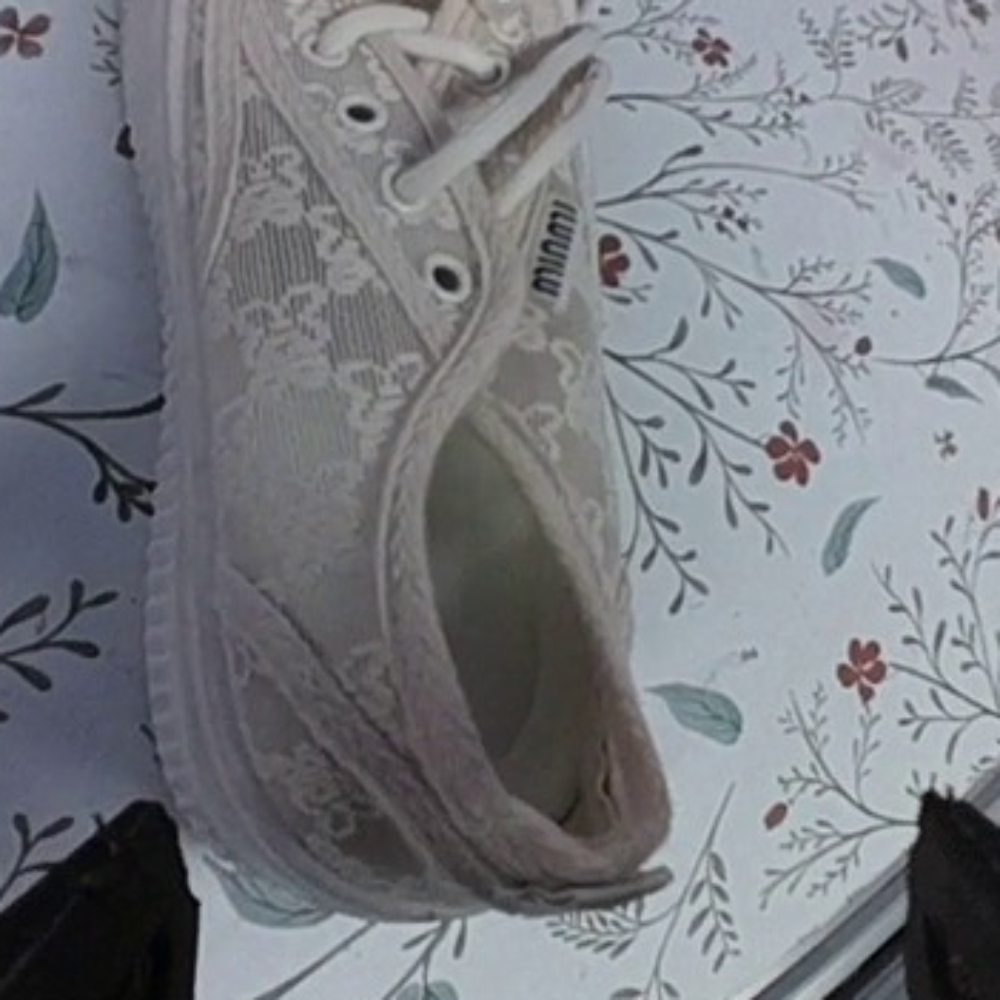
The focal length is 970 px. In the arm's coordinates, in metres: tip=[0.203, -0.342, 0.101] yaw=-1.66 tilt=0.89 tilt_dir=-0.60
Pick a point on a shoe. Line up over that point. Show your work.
Shoe: at (403, 730)
Going straight down, the gripper lands at: (484, 838)
Gap right in the image ≈ -0.007 m
Gap up in the image ≈ 0.012 m
Image right, in the arm's axes = (cos(yaw), sin(yaw)) = (cos(-1.66), sin(-1.66)) = (-0.089, -0.996)
Image up, in the arm's axes = (-sin(yaw), cos(yaw)) = (0.996, -0.089)
Move = gap right * image right + gap up * image up = -0.007 * (-0.089, -0.996) + 0.012 * (0.996, -0.089) = (0.013, 0.006) m
Target = tip + move = (0.203, -0.342) + (0.013, 0.006) = (0.216, -0.336) m
Distance to move = sqrt(0.013^2 + 0.006^2) = 0.014 m
Lined up before moving (within 0.02 m)? 0.014 < 0.02, so yes
